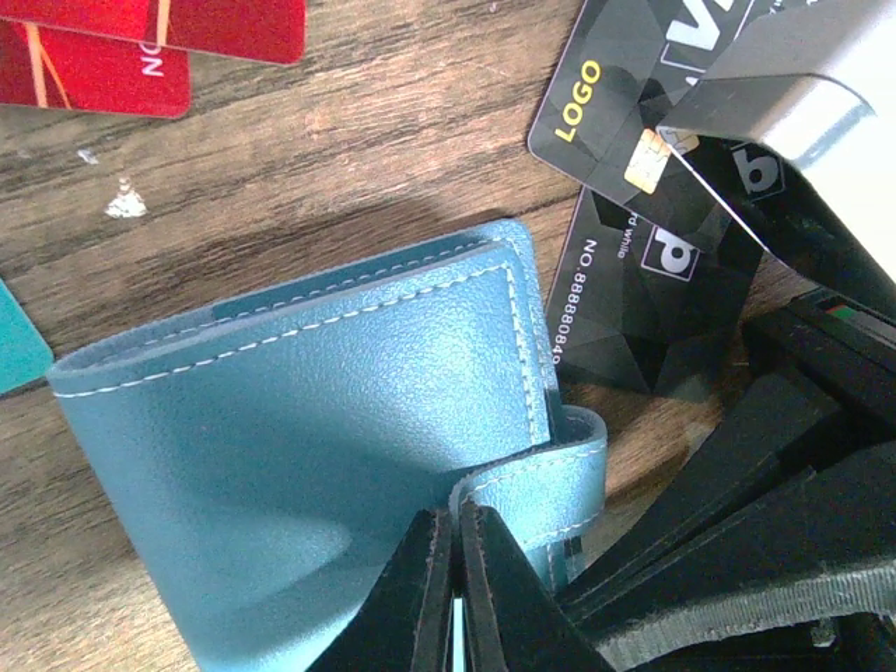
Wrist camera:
For the next grasp on the card holder @ (269, 433), shift left or shift right? Return JSON.
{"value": "left"}
For the next grasp on the black VIP credit card @ (646, 307), shift left or shift right? Return JSON.
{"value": "right"}
For the next grasp on the teal card @ (25, 357), shift left or shift right? Return JSON.
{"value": "left"}
Along the approach direction, how far is the black VIP credit card @ (646, 307) past the fingertips (cm)? Return JSON.
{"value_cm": 4.3}
Point the gripper at the black VIP credit card @ (646, 307): going by the camera picture, up or down? Return JSON.
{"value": "up"}
To point directly at the card holder @ (269, 433), which way does the arm need to shift in the wrist camera view, upward or downward? Return JSON.
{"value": "up"}
